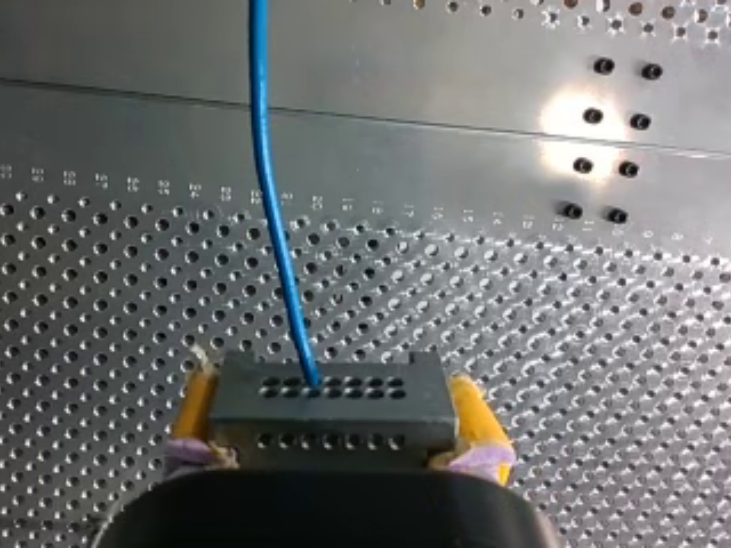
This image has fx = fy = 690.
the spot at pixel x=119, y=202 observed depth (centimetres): 44.4
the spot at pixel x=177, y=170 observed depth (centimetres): 43.7
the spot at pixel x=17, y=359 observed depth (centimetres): 46.5
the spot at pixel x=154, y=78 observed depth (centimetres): 42.0
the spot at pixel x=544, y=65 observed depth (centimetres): 43.4
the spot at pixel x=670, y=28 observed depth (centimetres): 43.3
